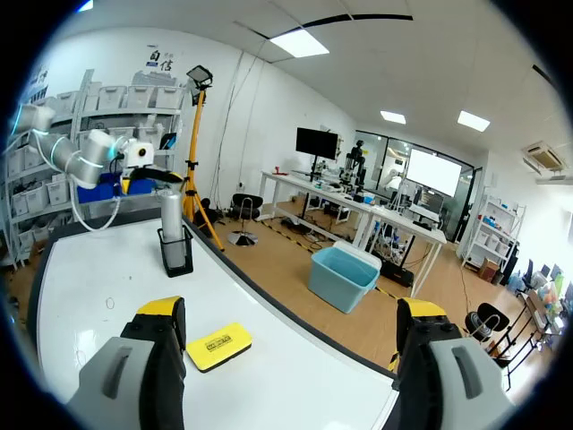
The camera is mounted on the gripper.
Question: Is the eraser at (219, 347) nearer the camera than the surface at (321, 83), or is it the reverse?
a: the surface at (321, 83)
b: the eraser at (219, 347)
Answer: b: the eraser at (219, 347)

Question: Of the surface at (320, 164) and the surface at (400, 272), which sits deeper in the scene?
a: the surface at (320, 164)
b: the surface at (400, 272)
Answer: a: the surface at (320, 164)

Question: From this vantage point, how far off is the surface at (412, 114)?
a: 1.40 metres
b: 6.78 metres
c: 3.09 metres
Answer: c: 3.09 metres

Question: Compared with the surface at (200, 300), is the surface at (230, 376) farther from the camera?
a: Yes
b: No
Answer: b: No

